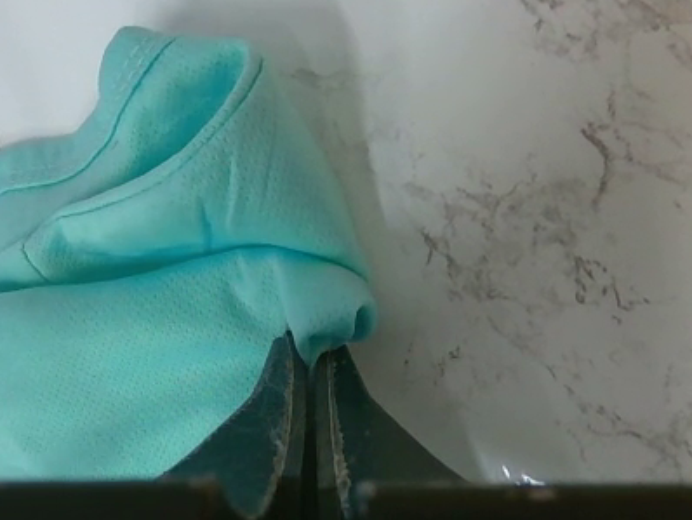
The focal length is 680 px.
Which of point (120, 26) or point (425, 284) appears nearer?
point (425, 284)

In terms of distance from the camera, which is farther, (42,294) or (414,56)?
(42,294)

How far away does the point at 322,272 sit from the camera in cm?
13.8

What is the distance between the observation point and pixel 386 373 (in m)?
0.148

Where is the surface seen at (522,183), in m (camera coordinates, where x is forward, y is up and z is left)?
(0.126, 0.014, -0.032)

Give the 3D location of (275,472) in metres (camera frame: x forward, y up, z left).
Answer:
(0.079, -0.025, 0.008)

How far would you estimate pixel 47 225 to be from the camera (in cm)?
16.7

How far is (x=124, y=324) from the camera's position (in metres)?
0.157

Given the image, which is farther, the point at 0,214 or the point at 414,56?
the point at 0,214

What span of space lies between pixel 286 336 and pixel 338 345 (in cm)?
1.2

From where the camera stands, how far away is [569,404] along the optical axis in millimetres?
130

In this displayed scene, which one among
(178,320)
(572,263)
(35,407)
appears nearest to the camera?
(572,263)

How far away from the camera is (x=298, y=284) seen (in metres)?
0.138

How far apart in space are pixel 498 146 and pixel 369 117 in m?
0.027

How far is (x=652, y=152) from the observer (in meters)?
0.115

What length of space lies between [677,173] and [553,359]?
40 mm

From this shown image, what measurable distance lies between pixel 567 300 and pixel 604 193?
0.067ft

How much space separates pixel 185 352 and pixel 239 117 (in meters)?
0.055

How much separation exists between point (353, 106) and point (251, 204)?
0.095ft

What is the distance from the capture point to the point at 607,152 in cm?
11.8

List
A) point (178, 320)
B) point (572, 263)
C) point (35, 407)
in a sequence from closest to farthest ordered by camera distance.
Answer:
point (572, 263) → point (178, 320) → point (35, 407)

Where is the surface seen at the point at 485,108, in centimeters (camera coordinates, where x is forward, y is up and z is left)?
(12.6, 2.8, -2.6)

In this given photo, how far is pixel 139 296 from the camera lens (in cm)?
15.5
